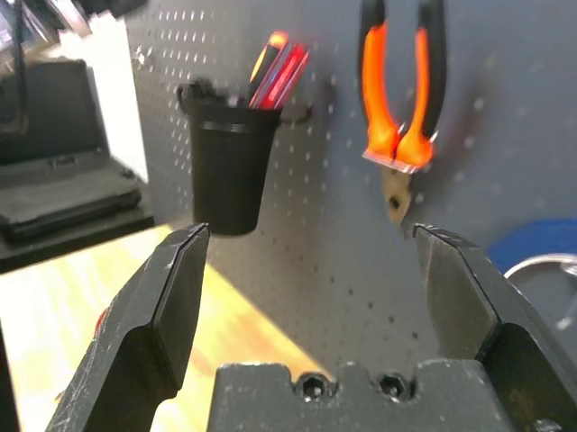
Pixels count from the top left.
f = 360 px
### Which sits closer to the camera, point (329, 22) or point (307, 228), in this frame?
Point (329, 22).

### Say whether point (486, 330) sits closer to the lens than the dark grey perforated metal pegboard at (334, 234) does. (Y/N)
Y.

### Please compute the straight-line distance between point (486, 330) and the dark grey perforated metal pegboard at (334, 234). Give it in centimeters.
27.4 cm.

